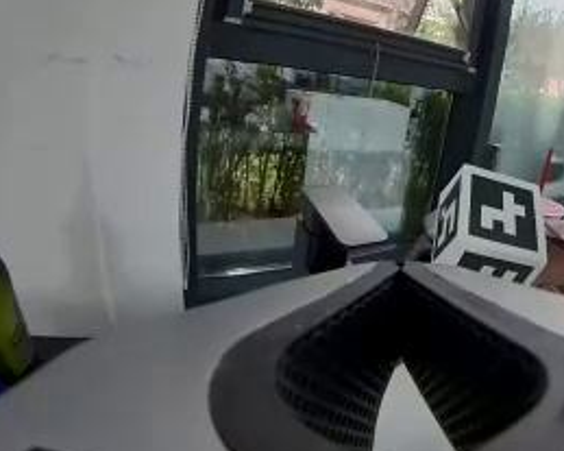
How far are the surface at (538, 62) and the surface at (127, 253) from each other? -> Close to 146.9 cm.
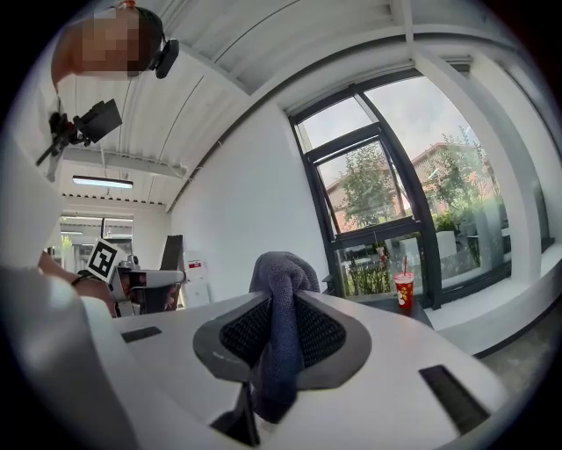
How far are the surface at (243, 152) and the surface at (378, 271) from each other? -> Close to 175.3 cm.
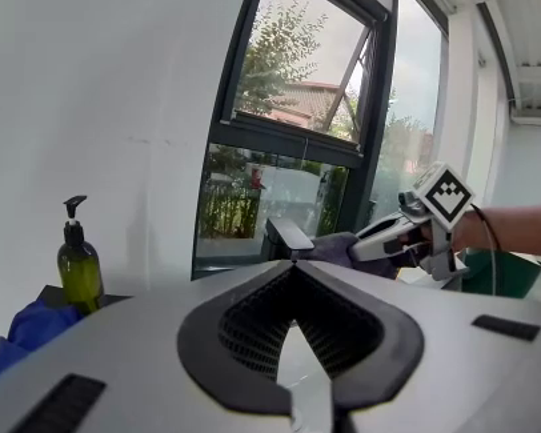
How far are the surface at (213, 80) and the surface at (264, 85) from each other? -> Close to 42.0 cm.
